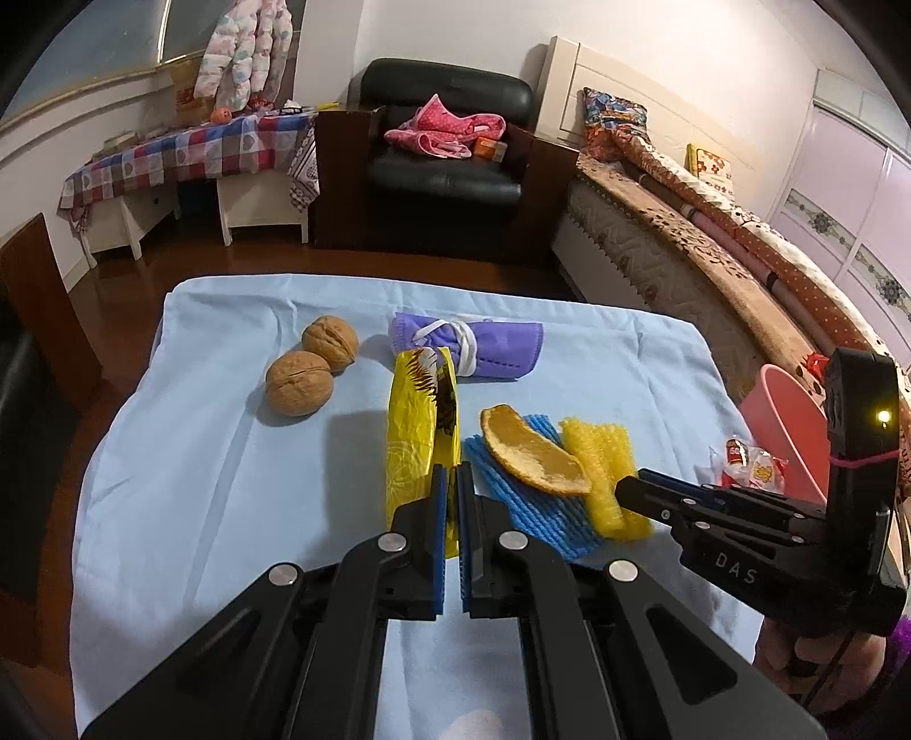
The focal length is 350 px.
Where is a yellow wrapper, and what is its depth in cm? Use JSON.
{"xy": [422, 420], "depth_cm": 14.2}
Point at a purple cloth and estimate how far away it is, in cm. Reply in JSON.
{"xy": [507, 345], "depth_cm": 22.2}
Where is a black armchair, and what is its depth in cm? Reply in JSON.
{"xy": [387, 198], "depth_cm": 108.4}
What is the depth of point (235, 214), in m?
1.091
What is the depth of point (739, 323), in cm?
52.3
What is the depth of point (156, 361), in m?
0.176
